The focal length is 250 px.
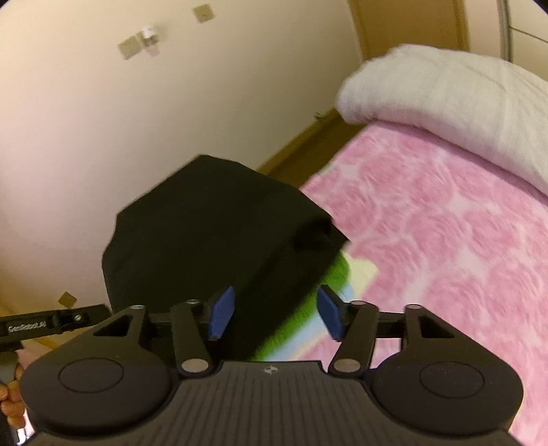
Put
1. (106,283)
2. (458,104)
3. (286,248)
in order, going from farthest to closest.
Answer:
(458,104) → (106,283) → (286,248)

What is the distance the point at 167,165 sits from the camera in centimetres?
112.3

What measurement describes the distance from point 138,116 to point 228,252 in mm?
1053

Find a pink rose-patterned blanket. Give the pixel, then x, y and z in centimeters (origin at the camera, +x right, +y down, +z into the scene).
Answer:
[445,241], at (31.8, 1.2, 39.4)

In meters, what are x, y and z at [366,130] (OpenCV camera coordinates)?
(0.260, -0.286, 0.638)

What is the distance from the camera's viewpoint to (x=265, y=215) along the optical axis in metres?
0.22

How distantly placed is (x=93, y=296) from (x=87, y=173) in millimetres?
662

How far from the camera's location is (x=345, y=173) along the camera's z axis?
566 millimetres

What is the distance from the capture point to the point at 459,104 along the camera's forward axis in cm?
42.6

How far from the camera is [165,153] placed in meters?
1.09

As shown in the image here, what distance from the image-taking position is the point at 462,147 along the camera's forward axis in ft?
1.55

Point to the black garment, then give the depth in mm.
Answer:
(212, 241), 222 mm

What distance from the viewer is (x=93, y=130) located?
0.83 metres

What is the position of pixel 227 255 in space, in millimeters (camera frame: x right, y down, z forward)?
(-36, 17, 206)

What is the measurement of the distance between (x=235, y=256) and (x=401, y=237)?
351mm

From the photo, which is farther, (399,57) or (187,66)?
(187,66)

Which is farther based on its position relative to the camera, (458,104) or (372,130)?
(372,130)

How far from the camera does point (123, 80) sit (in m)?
0.81

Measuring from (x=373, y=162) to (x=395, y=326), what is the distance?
552mm
